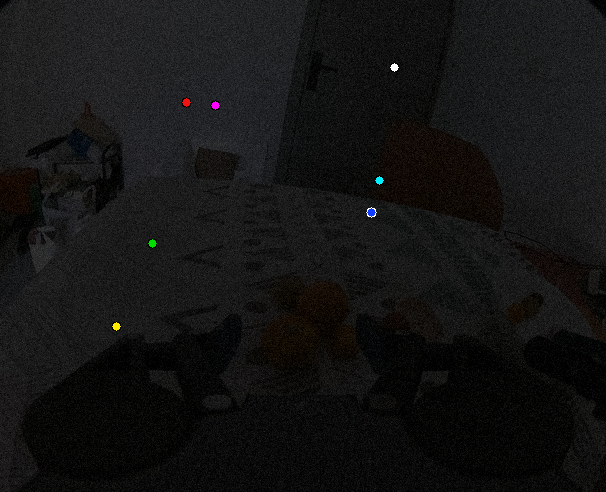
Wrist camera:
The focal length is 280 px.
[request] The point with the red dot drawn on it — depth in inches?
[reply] approx. 52.6 inches
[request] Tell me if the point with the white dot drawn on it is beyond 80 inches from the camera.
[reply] no
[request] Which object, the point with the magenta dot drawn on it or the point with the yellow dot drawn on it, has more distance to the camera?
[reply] the point with the magenta dot drawn on it
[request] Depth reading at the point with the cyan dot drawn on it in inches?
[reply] approx. 25.4 inches
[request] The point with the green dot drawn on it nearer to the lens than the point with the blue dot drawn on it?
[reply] yes
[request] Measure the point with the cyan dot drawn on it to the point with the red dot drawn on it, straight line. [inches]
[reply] approx. 50.1 inches
